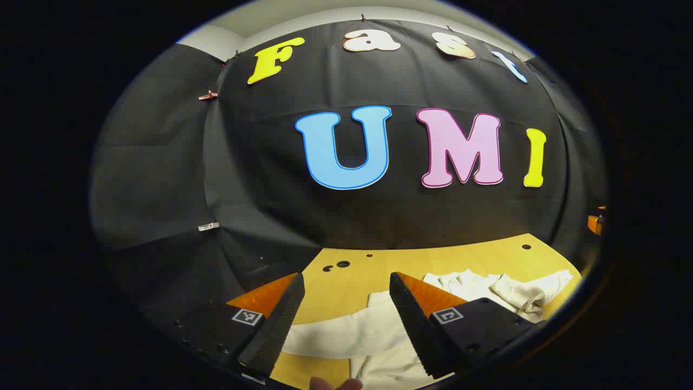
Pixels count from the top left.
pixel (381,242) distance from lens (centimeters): 67
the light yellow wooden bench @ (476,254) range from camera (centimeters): 50
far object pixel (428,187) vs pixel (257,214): pixel (257,214)
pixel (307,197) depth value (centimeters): 65
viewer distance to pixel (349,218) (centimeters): 65
